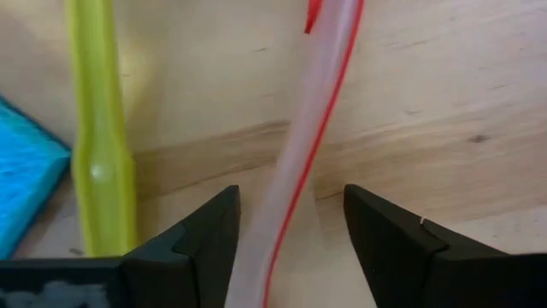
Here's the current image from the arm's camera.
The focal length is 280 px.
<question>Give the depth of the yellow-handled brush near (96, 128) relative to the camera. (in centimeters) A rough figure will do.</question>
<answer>Depth: 9 centimeters.</answer>
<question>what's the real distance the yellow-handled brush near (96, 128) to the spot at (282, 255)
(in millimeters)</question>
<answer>Around 82 millimeters.</answer>
